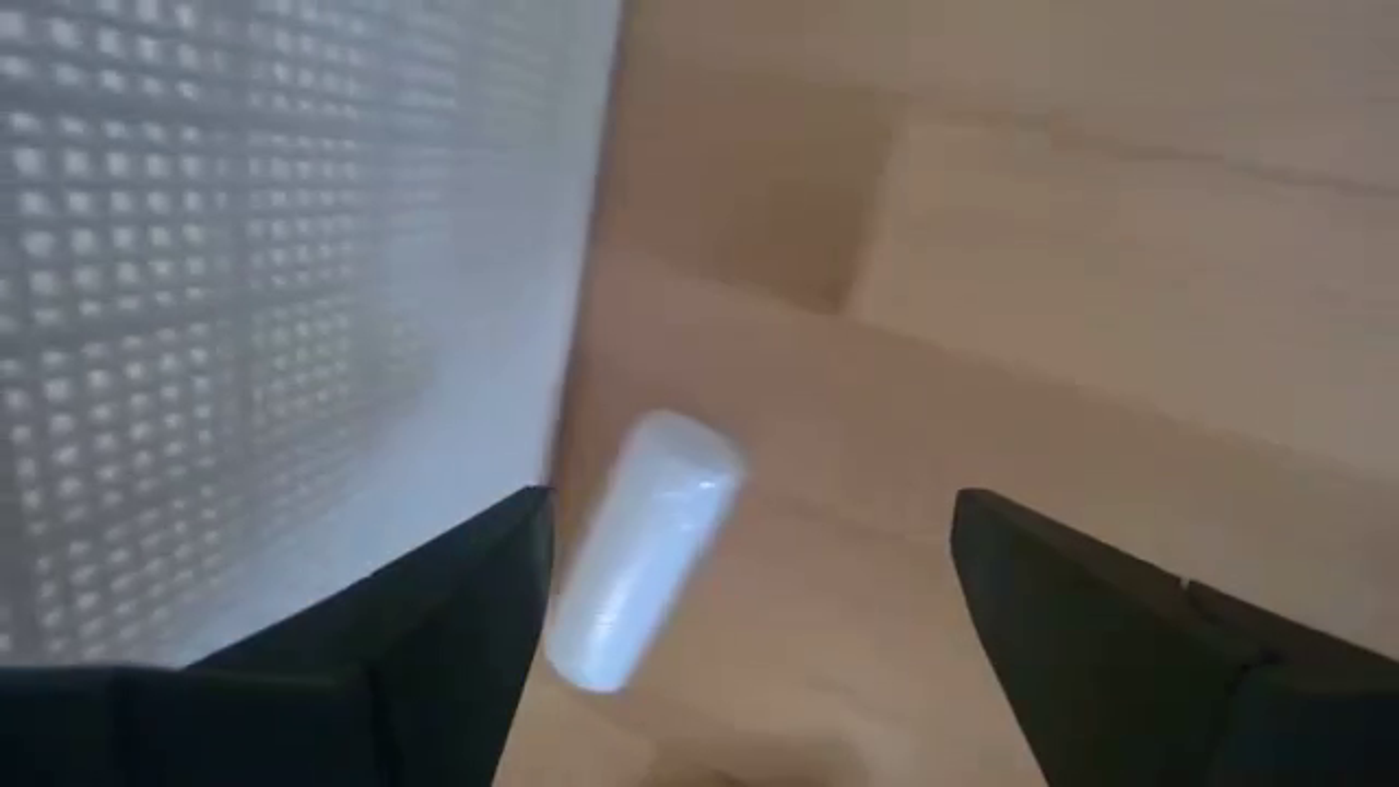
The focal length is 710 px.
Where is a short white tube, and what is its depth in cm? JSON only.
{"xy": [678, 471], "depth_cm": 17.5}
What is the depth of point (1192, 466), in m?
0.132
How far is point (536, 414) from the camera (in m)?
0.177
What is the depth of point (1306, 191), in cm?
11.5
